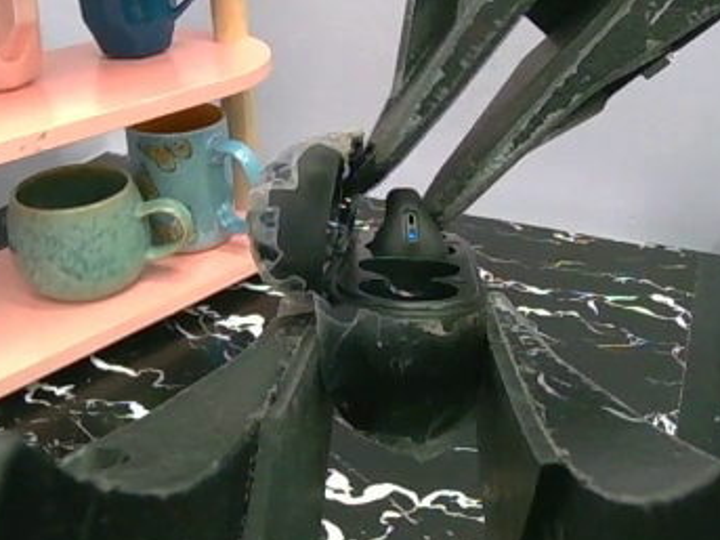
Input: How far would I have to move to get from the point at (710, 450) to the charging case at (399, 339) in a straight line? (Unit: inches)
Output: 20.1
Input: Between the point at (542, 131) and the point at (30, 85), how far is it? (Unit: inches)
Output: 22.5
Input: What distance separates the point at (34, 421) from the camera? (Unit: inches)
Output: 23.5
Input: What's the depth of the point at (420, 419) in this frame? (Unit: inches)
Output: 4.5
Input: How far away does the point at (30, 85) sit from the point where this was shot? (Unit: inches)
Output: 24.9
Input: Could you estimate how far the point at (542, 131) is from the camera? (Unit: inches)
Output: 6.0
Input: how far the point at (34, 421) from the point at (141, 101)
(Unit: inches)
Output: 9.4
